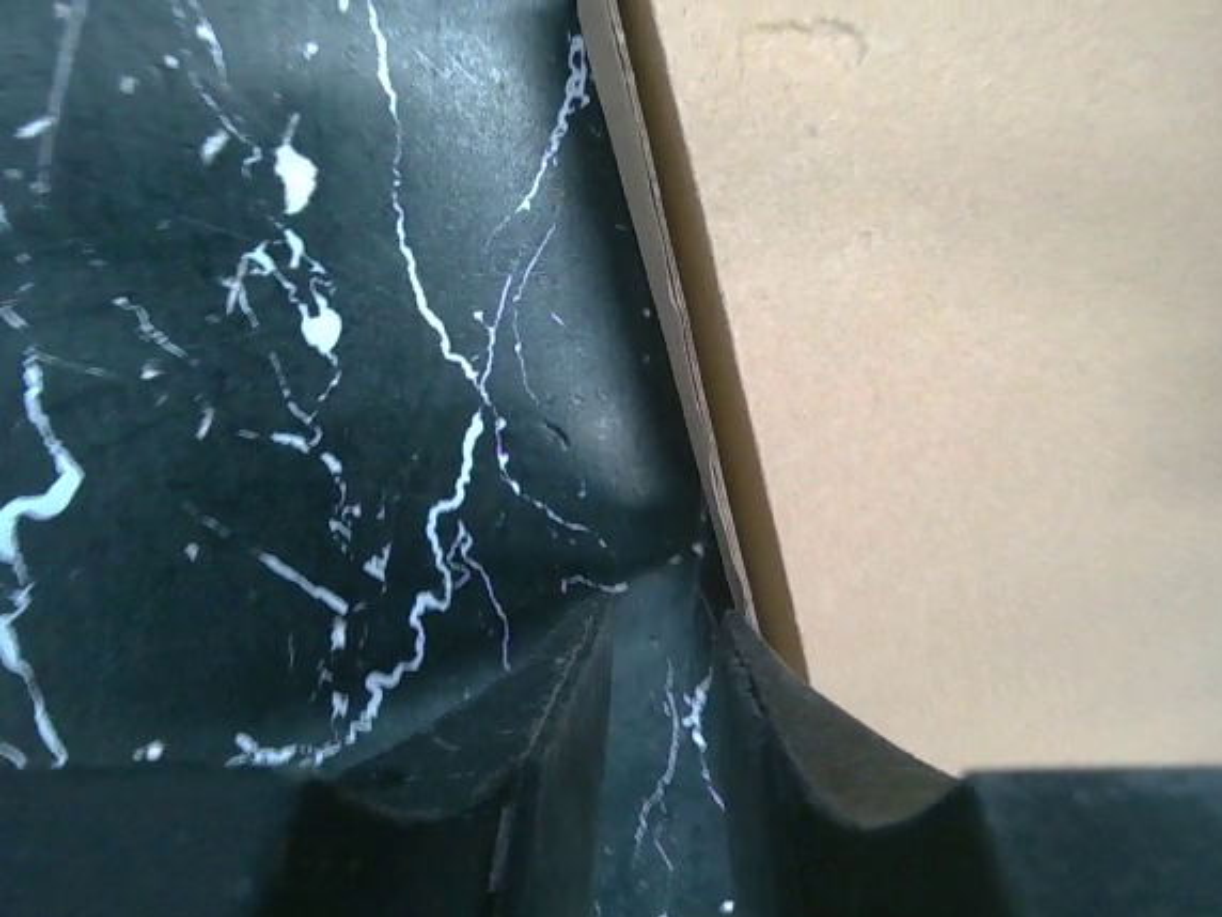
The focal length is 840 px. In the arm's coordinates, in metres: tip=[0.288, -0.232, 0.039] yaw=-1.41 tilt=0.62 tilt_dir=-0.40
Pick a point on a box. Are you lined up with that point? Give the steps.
Box: pixel (1005, 268)
Going straight down, the gripper lands at: (624, 580)
Gap right in the image ≈ 0.051 m
Gap up in the image ≈ 0.061 m
Image right, in the arm's axes = (cos(yaw), sin(yaw)) = (cos(-1.41), sin(-1.41)) = (0.160, -0.987)
Image up, in the arm's axes = (-sin(yaw), cos(yaw)) = (0.987, 0.160)
Move = gap right × image right + gap up × image up = 0.051 × (0.160, -0.987) + 0.061 × (0.987, 0.160) = (0.068, -0.041) m
New position = tip + move = (0.288, -0.232) + (0.068, -0.041) = (0.356, -0.273) m
Distance to move = √(0.068² + (-0.041)²) = 0.079 m
Lined up (within 0.02 m)? 0.079 ≥ 0.02, so no
